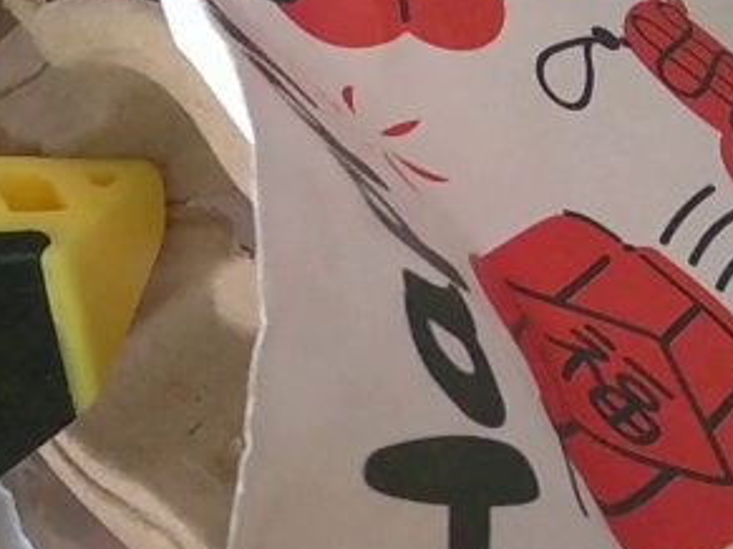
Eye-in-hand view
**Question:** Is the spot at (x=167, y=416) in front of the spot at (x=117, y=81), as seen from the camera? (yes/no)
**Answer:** no

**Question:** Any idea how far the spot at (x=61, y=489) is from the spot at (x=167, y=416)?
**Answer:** 1.7 in

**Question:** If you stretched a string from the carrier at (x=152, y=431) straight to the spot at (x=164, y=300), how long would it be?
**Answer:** 1.0 in

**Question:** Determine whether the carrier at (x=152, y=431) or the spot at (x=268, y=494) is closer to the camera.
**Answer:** the spot at (x=268, y=494)

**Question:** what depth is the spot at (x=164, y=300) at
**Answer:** 6.8 in

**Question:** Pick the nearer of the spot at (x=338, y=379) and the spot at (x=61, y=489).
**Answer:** the spot at (x=338, y=379)

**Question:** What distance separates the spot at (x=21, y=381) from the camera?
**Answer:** 5.6 in

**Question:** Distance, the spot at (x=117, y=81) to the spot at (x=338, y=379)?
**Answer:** 3.0 in

